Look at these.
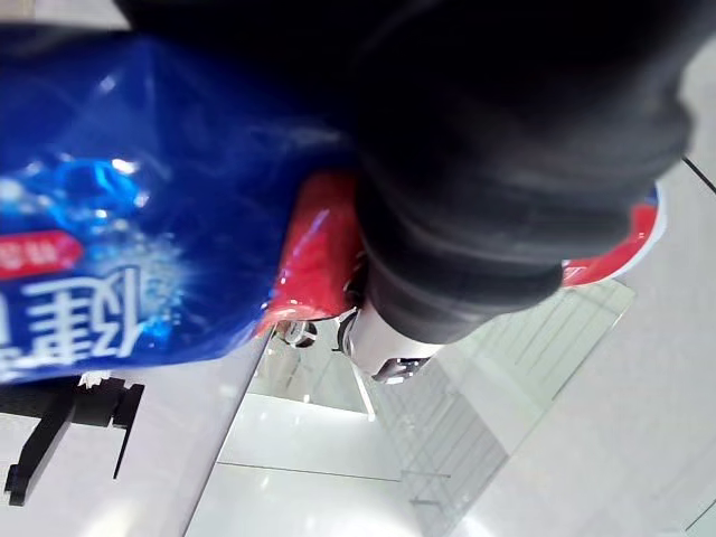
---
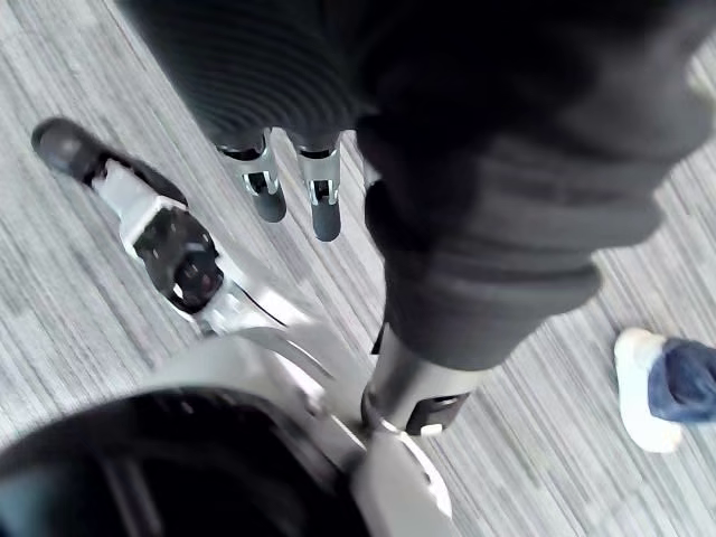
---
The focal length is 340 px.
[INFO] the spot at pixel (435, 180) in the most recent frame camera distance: 56 mm
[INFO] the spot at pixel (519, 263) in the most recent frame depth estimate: 60 mm
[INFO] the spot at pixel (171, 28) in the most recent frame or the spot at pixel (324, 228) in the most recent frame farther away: the spot at pixel (324, 228) in the most recent frame
